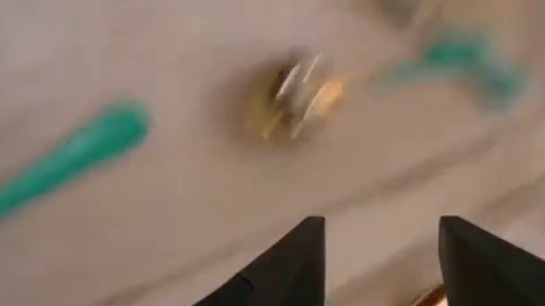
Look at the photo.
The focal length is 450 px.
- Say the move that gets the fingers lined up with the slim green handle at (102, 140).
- left by 4.1 inches, up by 0.0 inches
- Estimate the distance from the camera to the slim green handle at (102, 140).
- approximately 7.1 inches
